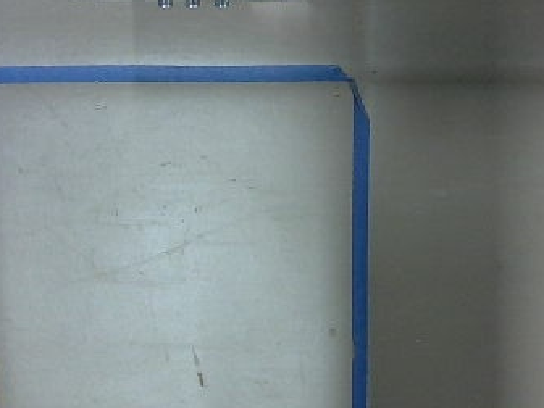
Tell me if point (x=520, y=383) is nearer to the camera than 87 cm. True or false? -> True.
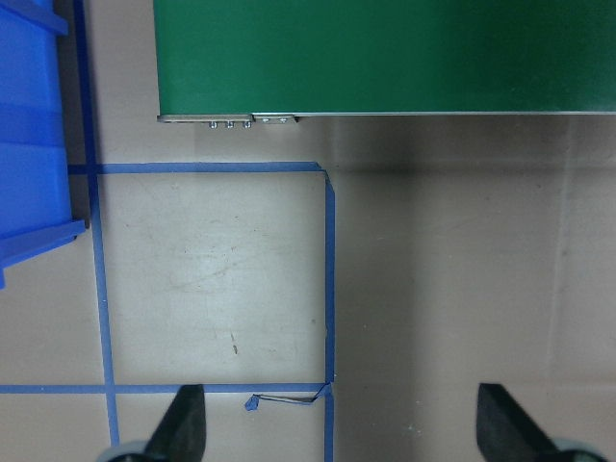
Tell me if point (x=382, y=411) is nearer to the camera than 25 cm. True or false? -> False.
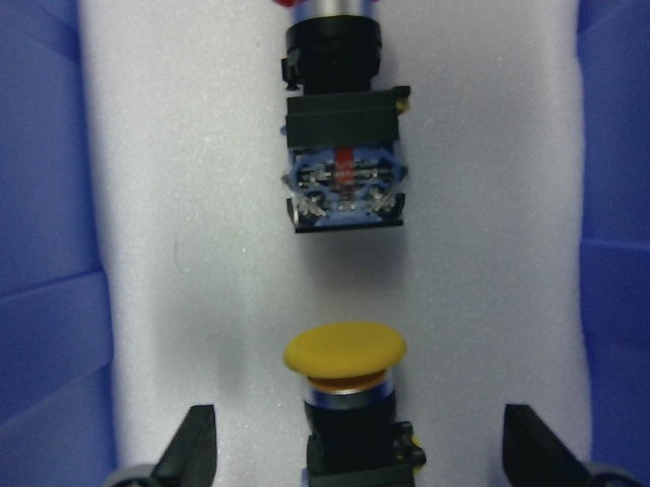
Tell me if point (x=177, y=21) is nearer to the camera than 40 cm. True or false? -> True.
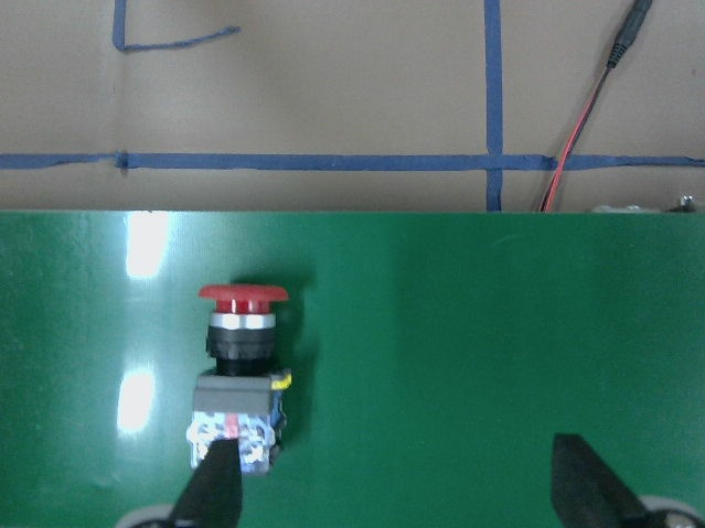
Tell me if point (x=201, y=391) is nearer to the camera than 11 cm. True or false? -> False.
